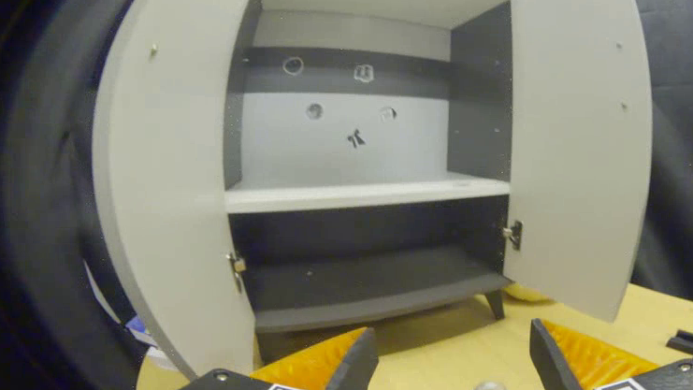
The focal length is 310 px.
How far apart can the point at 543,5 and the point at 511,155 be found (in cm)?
34.2

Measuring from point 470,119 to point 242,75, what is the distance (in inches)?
20.65

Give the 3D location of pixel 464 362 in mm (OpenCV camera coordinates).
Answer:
(183, 352, 435)

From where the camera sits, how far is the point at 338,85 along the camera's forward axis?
672 mm

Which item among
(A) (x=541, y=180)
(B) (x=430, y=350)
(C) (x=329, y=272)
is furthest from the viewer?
(C) (x=329, y=272)

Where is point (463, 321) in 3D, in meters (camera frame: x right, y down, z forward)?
(0.234, 0.321, 0.566)

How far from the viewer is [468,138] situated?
646mm

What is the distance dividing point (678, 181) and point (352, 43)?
1300 mm

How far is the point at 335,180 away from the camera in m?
0.720

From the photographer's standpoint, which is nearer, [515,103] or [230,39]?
[230,39]

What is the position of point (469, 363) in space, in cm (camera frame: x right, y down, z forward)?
(19.2, 35.3, 43.0)

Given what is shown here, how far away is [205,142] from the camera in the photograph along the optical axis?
309 mm

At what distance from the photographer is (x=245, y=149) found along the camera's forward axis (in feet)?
2.195

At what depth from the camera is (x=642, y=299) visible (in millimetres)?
412

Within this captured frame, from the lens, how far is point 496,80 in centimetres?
51.6

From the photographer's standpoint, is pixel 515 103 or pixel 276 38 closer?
pixel 515 103

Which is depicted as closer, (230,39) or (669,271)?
(230,39)

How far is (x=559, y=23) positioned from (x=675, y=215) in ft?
3.500

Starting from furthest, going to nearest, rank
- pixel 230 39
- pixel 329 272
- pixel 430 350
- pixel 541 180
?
pixel 329 272, pixel 430 350, pixel 541 180, pixel 230 39

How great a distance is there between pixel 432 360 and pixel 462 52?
0.791 metres

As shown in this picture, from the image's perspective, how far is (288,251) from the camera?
0.714m

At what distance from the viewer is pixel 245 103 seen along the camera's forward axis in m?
0.646

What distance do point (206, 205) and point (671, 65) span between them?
5.168 ft
